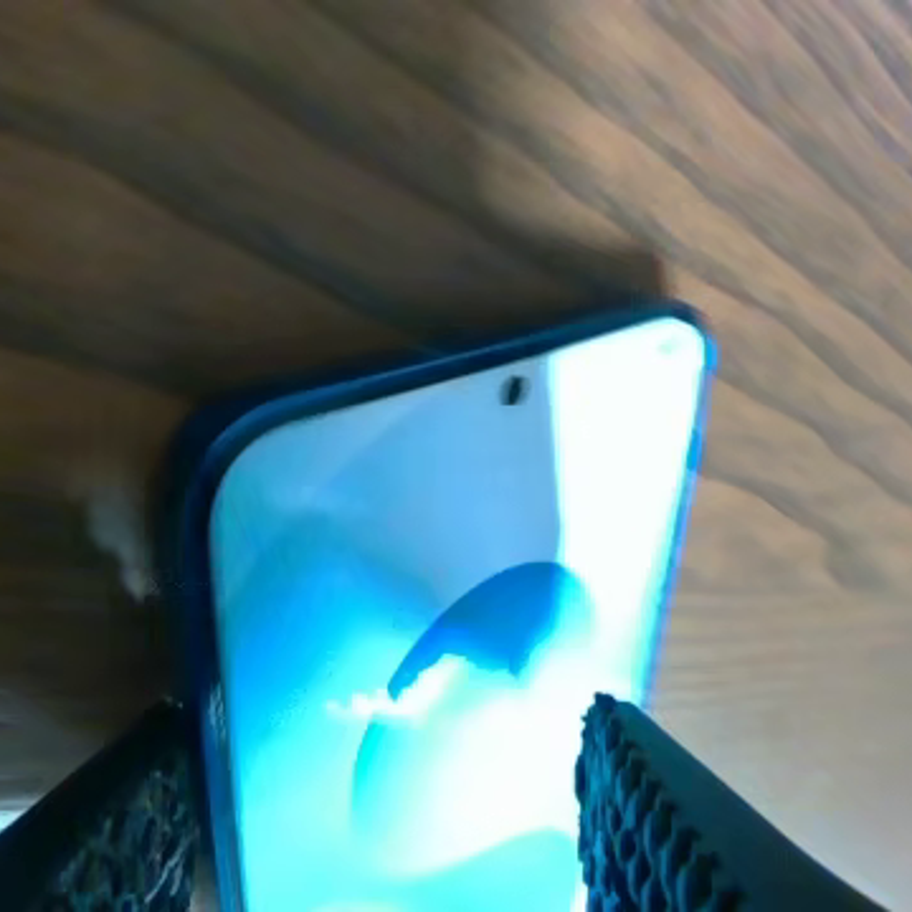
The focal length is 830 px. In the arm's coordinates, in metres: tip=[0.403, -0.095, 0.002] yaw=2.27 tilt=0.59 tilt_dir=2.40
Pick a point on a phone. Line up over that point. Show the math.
Phone: at (429, 507)
Where the gripper would land: (378, 740)
Gap right in the image ≈ 0.007 m
Gap up in the image ≈ 0.028 m
Image right, in the arm's axes = (cos(yaw), sin(yaw)) = (cos(2.27), sin(2.27)) = (-0.644, 0.765)
Image up, in the arm's axes = (-sin(yaw), cos(yaw)) = (-0.765, -0.644)
Move = gap right × image right + gap up × image up = 0.007 × (-0.644, 0.765) + 0.028 × (-0.765, -0.644) = (-0.026, -0.013) m
Target = tip + move = (0.403, -0.095) + (-0.026, -0.013) = (0.377, -0.108) m
Length of the move = √((-0.026)² + (-0.013)²) = 0.029 m
Already lined up (within 0.02 m)? 0.029 ≥ 0.02, so no
